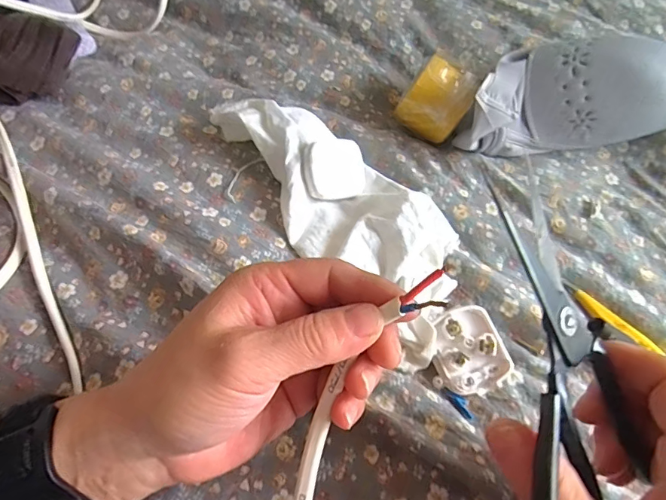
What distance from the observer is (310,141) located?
34.2 centimetres

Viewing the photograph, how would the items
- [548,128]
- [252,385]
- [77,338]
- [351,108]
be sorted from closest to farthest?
[252,385] → [77,338] → [548,128] → [351,108]

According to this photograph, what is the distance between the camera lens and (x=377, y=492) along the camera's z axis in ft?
0.78

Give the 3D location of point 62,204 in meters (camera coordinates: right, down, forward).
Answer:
(-0.195, -0.033, 0.324)

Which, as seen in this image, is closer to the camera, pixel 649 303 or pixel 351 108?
pixel 649 303

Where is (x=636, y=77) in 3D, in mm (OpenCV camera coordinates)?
(227, -129, 335)

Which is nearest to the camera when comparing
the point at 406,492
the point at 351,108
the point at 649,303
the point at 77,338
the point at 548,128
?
the point at 406,492

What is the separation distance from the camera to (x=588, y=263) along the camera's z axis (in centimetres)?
33.8

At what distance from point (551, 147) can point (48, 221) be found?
1.332ft

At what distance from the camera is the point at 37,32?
37.0cm

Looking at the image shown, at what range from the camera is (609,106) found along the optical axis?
0.35 metres

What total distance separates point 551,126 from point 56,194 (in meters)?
0.39

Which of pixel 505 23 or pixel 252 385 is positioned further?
pixel 505 23

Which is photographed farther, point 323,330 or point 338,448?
point 338,448

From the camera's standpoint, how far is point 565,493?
6.42 inches

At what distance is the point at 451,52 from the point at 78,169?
34.8cm

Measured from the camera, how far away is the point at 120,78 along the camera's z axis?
41.1 cm

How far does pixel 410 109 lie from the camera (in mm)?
373

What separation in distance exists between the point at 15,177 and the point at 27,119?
2.81 inches

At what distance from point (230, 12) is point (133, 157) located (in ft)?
0.63

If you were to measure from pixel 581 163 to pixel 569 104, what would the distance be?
0.06 m

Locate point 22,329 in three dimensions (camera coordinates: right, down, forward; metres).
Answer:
(-0.197, 0.050, 0.285)

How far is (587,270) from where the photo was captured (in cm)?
33.0
